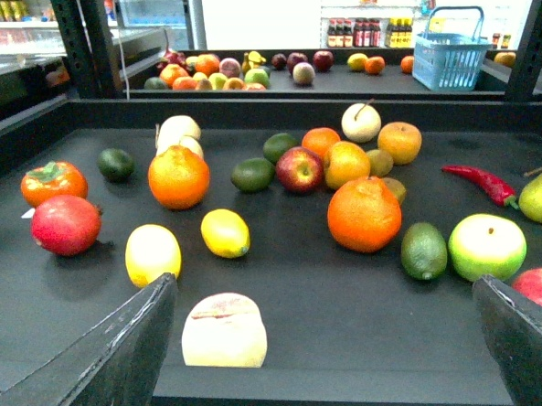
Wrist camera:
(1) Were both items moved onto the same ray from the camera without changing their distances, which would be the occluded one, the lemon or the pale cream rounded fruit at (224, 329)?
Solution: the lemon
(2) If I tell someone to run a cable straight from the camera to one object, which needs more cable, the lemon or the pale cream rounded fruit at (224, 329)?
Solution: the lemon
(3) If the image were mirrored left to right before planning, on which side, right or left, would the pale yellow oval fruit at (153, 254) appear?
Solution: right
